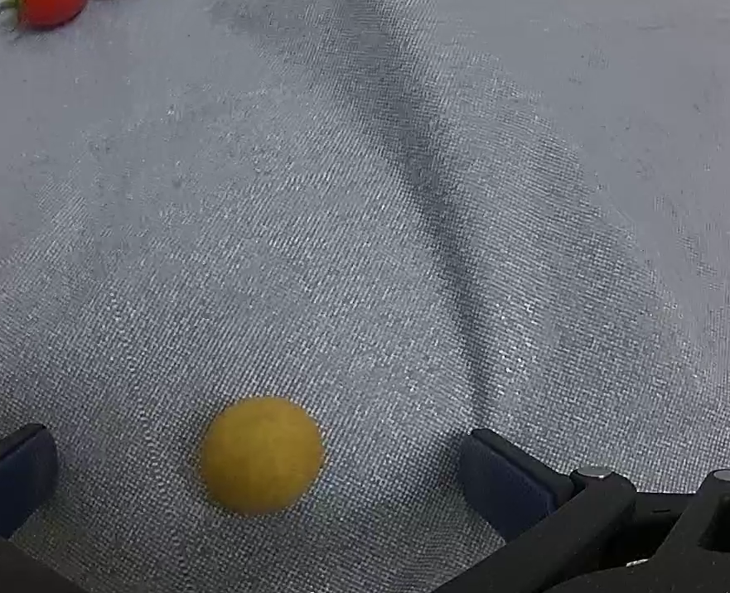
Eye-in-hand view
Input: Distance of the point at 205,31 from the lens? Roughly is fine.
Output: roughly 20 cm
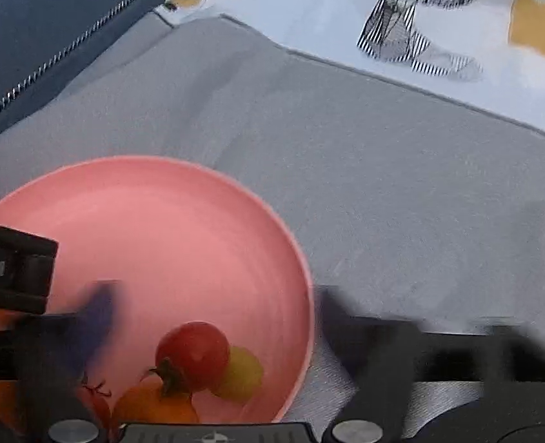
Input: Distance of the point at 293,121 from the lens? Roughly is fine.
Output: roughly 34 cm
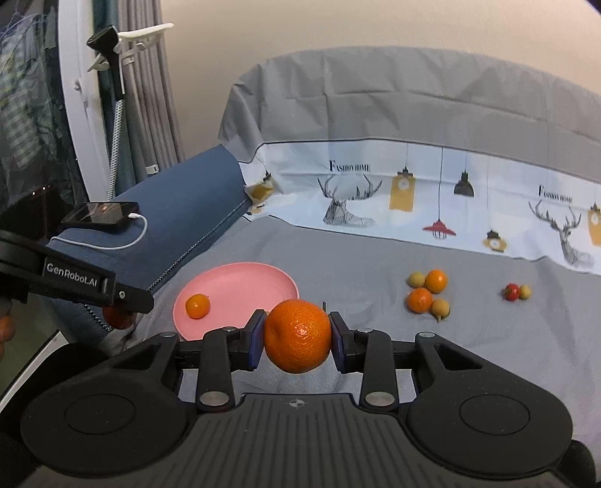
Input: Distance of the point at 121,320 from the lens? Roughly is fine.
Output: roughly 18 cm
